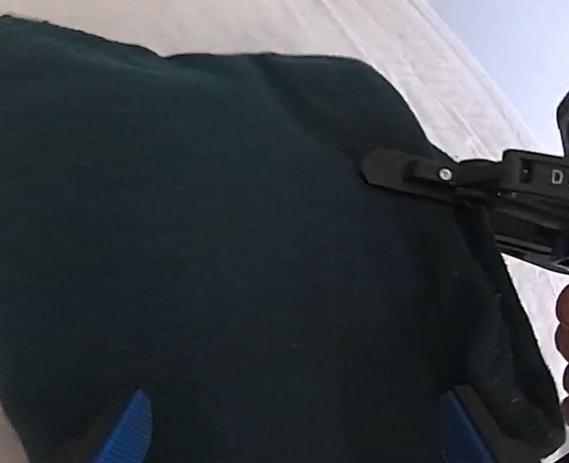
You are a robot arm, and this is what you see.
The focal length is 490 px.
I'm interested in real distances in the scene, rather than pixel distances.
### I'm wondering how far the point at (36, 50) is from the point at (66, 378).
15.0 cm.

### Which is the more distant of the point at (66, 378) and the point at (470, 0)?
The point at (470, 0).

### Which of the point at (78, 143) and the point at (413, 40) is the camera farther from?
The point at (413, 40).

